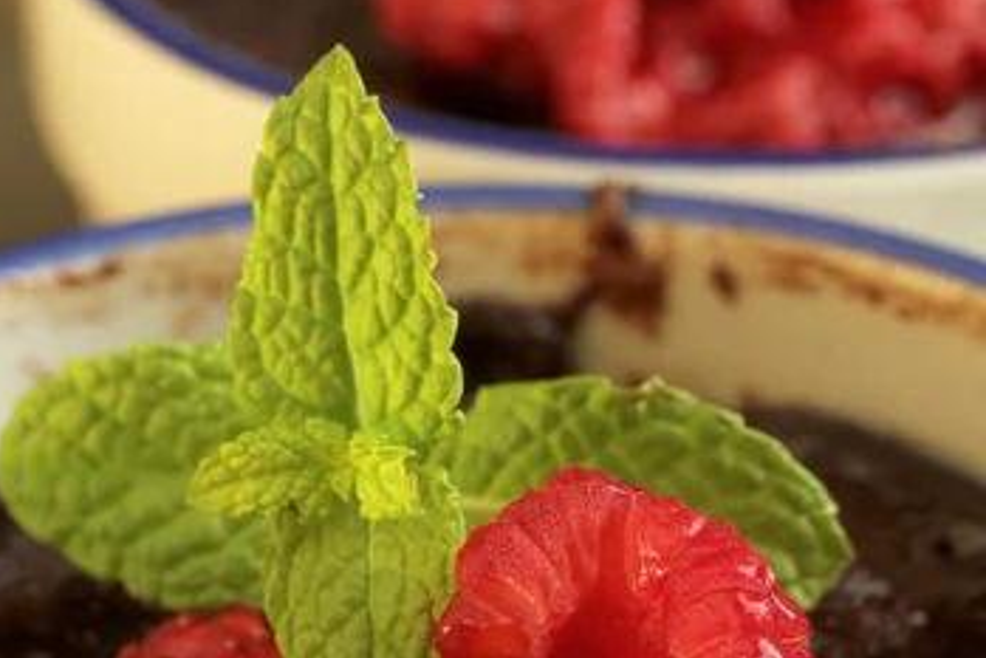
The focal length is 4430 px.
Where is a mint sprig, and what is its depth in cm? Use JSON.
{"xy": [354, 450], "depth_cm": 22.0}
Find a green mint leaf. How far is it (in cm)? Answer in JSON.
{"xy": [654, 461], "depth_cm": 23.4}
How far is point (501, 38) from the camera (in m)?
0.310
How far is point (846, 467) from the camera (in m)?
0.252
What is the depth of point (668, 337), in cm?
26.2
